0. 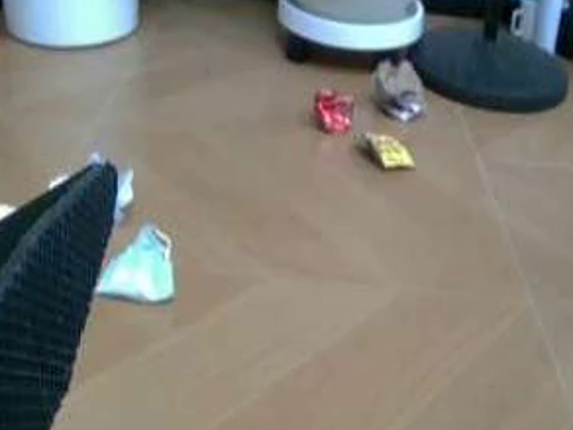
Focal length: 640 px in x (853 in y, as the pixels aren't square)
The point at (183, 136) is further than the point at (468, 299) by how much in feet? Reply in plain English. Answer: Compared with the point at (468, 299), the point at (183, 136) is farther from the lens by 1.1 feet.
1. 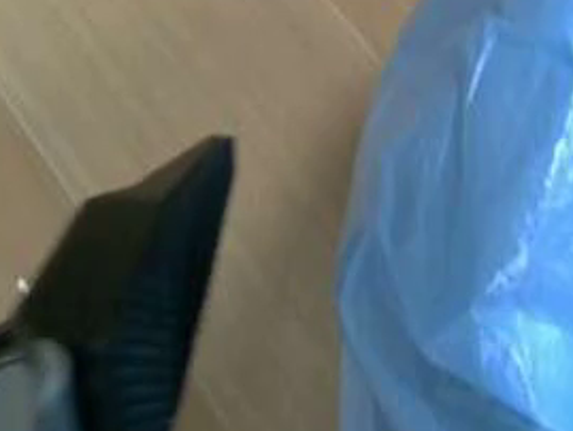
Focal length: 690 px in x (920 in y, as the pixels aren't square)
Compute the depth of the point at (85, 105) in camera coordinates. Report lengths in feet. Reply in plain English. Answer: The point at (85, 105) is at a depth of 1.1 feet.
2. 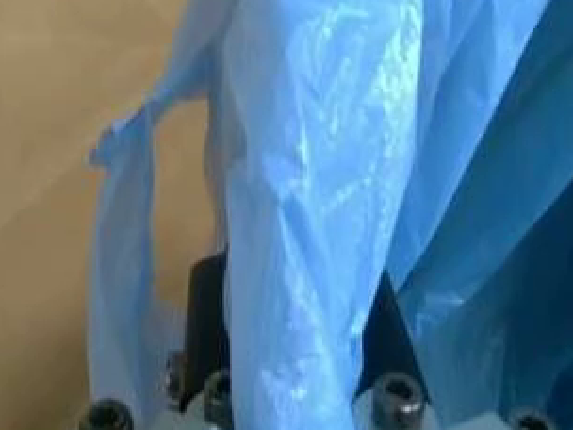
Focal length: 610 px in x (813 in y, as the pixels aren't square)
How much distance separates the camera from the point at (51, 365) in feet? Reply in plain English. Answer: By my estimate, the point at (51, 365) is 1.5 feet from the camera.
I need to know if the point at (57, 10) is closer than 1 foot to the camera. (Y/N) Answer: N
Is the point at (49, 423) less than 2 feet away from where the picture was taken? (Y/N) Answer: Y
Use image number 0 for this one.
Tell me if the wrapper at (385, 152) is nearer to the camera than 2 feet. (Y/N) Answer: N
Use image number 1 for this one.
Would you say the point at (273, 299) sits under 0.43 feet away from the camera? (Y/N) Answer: N
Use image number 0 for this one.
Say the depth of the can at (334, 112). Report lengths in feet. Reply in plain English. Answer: The image puts the can at (334, 112) at a depth of 4.4 feet.
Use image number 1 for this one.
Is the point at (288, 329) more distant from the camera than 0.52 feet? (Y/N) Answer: Y
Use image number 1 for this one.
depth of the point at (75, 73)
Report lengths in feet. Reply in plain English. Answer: The distance between the lens and the point at (75, 73) is 1.2 feet.
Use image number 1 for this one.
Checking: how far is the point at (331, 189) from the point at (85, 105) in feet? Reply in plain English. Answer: The real-world distance between the point at (331, 189) and the point at (85, 105) is approximately 0.4 feet.
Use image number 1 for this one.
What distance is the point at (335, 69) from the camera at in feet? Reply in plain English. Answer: The point at (335, 69) sits 1.1 feet from the camera.
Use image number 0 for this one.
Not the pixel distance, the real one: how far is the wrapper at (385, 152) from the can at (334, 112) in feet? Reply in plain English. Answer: The distance separating the wrapper at (385, 152) and the can at (334, 112) is roughly 0.5 feet.
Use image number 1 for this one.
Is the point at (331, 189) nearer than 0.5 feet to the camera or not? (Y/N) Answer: N
